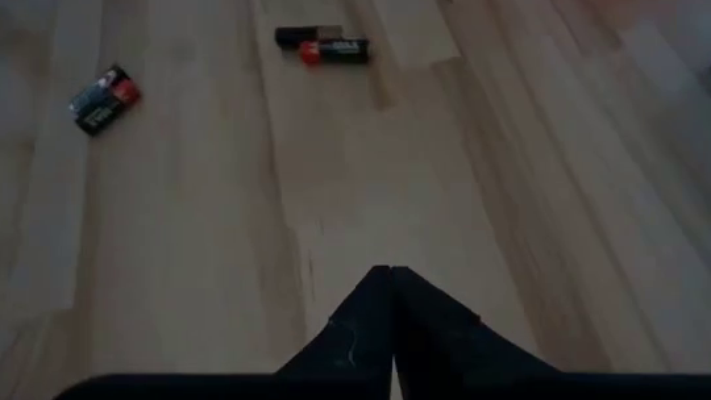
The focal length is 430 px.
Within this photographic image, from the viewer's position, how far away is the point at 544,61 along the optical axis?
275 mm

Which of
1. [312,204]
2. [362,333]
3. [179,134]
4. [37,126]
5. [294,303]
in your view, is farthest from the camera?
[37,126]

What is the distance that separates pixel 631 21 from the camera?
0.912ft

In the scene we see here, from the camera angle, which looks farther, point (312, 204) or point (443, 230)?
point (312, 204)

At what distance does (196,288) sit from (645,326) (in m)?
0.231

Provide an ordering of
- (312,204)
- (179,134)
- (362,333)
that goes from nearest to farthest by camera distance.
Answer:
(362,333), (312,204), (179,134)

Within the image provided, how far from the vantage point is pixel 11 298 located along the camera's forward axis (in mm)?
261

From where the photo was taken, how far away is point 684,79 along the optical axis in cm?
25.2

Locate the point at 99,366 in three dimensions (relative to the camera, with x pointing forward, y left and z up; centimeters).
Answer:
(23.1, 14.3, -9.3)

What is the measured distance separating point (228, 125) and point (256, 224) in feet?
0.269

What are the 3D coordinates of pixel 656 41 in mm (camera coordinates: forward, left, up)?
(267, -187, 98)

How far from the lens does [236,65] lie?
321 millimetres

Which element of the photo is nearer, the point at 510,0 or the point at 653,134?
the point at 653,134

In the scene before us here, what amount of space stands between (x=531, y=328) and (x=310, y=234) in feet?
0.413

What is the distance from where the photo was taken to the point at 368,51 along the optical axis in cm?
29.5

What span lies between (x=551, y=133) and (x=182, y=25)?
0.297m

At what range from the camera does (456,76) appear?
281 millimetres

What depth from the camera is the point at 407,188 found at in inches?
9.82

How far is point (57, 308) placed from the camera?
0.252 m

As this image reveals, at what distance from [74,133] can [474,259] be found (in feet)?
0.990

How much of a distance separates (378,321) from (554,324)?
0.537ft

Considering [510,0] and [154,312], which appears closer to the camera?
[154,312]

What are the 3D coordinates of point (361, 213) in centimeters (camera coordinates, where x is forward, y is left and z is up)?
(24.7, -0.3, -0.8)
